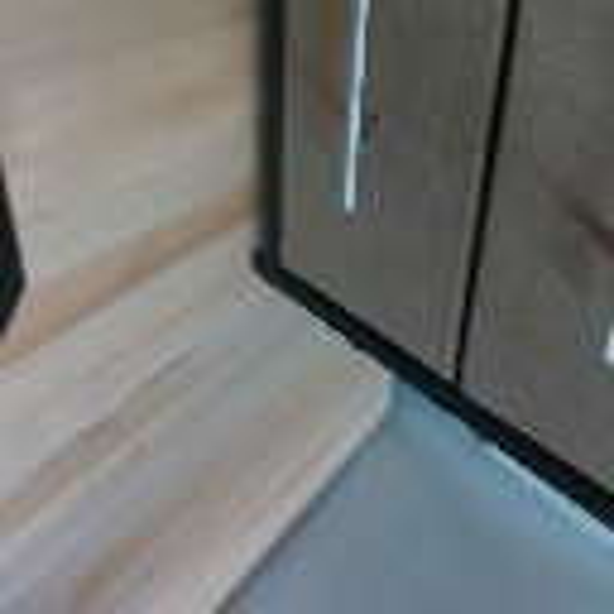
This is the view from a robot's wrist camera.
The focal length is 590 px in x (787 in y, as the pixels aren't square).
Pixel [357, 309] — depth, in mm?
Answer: About 541 mm from the camera.
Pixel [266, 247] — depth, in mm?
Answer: About 612 mm from the camera.
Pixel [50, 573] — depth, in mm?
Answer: About 527 mm from the camera.
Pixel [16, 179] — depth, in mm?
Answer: About 421 mm from the camera.
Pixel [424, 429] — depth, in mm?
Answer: About 974 mm from the camera.
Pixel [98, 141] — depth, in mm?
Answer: About 461 mm from the camera.
